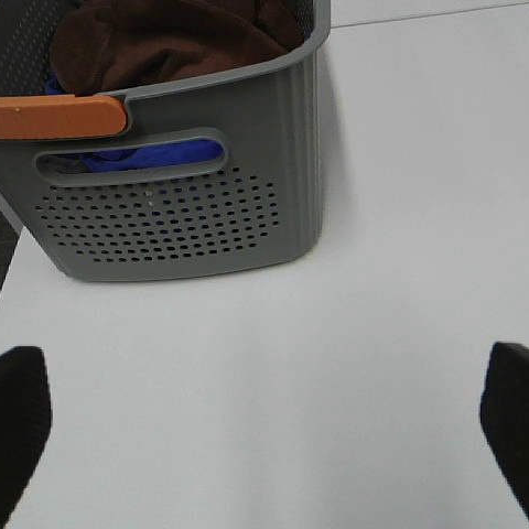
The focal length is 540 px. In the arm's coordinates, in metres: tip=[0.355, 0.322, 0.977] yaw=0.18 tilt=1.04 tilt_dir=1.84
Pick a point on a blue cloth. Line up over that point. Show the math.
Blue cloth: pixel (153, 153)
Going straight down, the gripper lands: below the picture
Error right in the picture ≈ -0.087 m
Error up in the picture ≈ 0.210 m
Picture right, in the arm's axes = (cos(yaw), sin(yaw)) = (cos(0.18), sin(0.18)) = (0.984, 0.179)
Picture up, in the arm's axes = (-sin(yaw), cos(yaw)) = (-0.179, 0.984)
Move = error right × picture right + error up × picture up = -0.087 × (0.984, 0.179) + 0.210 × (-0.179, 0.984) = (-0.123, 0.191) m
Goal = tip + move = (0.355, 0.322) + (-0.123, 0.191) = (0.232, 0.513) m
Distance to move = √((-0.123)² + 0.191²) = 0.227 m
Lined up already (within 0.02 m)? 0.227 ≥ 0.02, so no
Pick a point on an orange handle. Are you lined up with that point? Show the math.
Orange handle: pixel (21, 109)
Going straight down, the gripper lands: below the picture
Error right in the picture ≈ -0.144 m
Error up in the picture ≈ 0.195 m
Picture right, in the arm's axes = (cos(yaw), sin(yaw)) = (cos(0.18), sin(0.18)) = (0.984, 0.179)
Picture up, in the arm's axes = (-sin(yaw), cos(yaw)) = (-0.179, 0.984)
Move = error right × picture right + error up × picture up = -0.144 × (0.984, 0.179) + 0.195 × (-0.179, 0.984) = (-0.177, 0.166) m
Goal = tip + move = (0.355, 0.322) + (-0.177, 0.166) = (0.178, 0.488) m
Distance to move = √((-0.177)² + 0.166²) = 0.243 m
Lined up (within 0.02 m)? 0.243 ≥ 0.02, so no
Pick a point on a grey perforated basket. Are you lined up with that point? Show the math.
Grey perforated basket: pixel (181, 208)
Going straight down, the gripper lands: below the picture
Error right in the picture ≈ -0.081 m
Error up in the picture ≈ 0.205 m
Picture right, in the arm's axes = (cos(yaw), sin(yaw)) = (cos(0.18), sin(0.18)) = (0.984, 0.179)
Picture up, in the arm's axes = (-sin(yaw), cos(yaw)) = (-0.179, 0.984)
Move = error right × picture right + error up × picture up = -0.081 × (0.984, 0.179) + 0.205 × (-0.179, 0.984) = (-0.116, 0.187) m
Goal = tip + move = (0.355, 0.322) + (-0.116, 0.187) = (0.239, 0.509) m
Distance to move = √((-0.116)² + 0.187²) = 0.220 m
Lined up (within 0.02 m)? 0.220 ≥ 0.02, so no
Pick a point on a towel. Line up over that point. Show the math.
Towel: pixel (169, 44)
Going straight down, the gripper lands: below the picture
Error right in the picture ≈ -0.104 m
Error up in the picture ≈ 0.384 m
Picture right, in the arm's axes = (cos(yaw), sin(yaw)) = (cos(0.18), sin(0.18)) = (0.984, 0.179)
Picture up, in the arm's axes = (-sin(yaw), cos(yaw)) = (-0.179, 0.984)
Move = error right × picture right + error up × picture up = -0.104 × (0.984, 0.179) + 0.384 × (-0.179, 0.984) = (-0.171, 0.359) m
Goal = tip + move = (0.355, 0.322) + (-0.171, 0.359) = (0.184, 0.681) m
Distance to move = √((-0.171)² + 0.359²) = 0.398 m
Lined up already (within 0.02 m)? 0.398 ≥ 0.02, so no
